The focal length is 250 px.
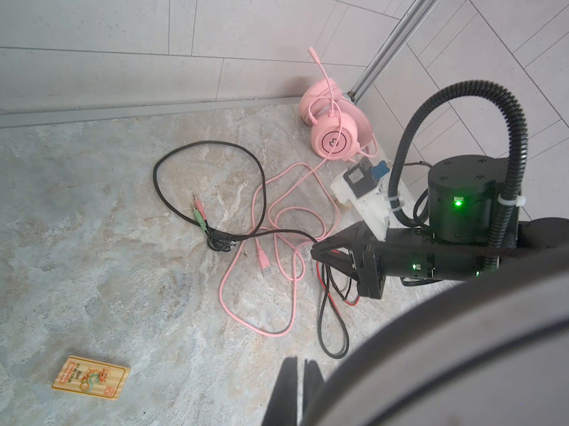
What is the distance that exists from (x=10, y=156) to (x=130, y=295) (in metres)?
0.223

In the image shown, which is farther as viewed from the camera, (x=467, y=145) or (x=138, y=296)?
(x=467, y=145)

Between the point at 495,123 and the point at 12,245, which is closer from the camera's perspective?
the point at 12,245

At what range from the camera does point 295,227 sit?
0.468 m

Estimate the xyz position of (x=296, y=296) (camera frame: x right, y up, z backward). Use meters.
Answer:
(0.020, -0.131, -0.403)

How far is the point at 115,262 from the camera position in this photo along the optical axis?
32.7cm

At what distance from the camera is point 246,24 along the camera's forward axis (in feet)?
1.467

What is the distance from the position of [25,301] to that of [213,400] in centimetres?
23.3

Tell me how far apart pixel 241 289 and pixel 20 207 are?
0.282 metres

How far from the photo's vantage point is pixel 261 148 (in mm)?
517

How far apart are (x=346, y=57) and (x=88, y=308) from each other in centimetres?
71.1

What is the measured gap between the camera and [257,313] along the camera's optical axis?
1.217 feet

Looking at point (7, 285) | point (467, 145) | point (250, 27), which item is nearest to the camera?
point (7, 285)

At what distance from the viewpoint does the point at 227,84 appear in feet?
1.745

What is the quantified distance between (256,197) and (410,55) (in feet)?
1.858

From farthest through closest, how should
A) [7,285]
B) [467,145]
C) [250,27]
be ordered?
[467,145] → [250,27] → [7,285]

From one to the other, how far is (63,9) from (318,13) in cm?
39.7

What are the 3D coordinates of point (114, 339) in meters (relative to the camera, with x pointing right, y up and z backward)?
(-0.198, -0.139, -0.292)

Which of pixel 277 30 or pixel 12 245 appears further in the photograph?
pixel 277 30

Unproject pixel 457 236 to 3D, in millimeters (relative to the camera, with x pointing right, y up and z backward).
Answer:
(164, -22, -227)

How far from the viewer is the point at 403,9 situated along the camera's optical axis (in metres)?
0.607

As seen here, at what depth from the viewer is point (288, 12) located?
46.8 cm

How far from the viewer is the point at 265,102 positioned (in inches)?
22.96
